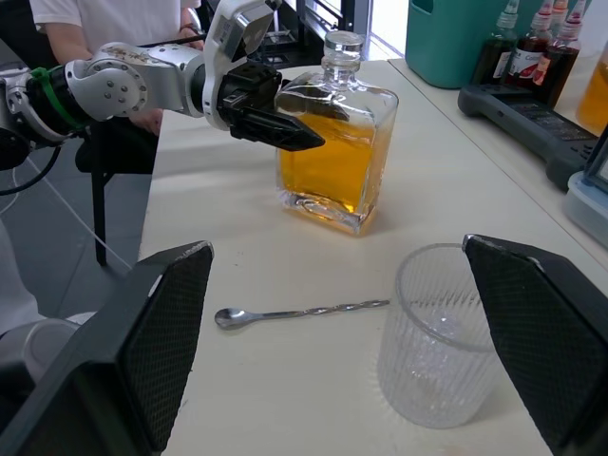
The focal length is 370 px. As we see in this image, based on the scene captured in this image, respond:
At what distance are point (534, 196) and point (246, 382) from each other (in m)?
0.344

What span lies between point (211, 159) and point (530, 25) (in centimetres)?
45.3

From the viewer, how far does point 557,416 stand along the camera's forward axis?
0.067 meters

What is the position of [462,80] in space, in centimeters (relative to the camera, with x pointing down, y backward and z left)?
(-21.7, -55.9, -24.0)

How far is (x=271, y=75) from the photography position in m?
0.328

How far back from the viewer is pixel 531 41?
0.480 meters

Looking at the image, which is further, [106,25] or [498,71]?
[106,25]

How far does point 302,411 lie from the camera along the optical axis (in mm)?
230

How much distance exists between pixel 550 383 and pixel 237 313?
23.4 cm

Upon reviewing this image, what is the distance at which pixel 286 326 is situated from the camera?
275 mm

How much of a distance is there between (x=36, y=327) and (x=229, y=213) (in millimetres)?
252

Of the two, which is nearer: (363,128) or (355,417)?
(355,417)

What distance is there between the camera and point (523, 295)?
76mm

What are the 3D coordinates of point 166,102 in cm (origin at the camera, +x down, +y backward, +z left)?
(-11.5, -35.1, 13.0)

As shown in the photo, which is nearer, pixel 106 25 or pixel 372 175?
pixel 372 175

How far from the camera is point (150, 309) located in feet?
0.210

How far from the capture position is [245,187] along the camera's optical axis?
40.2cm

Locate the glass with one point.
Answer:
[436, 341]
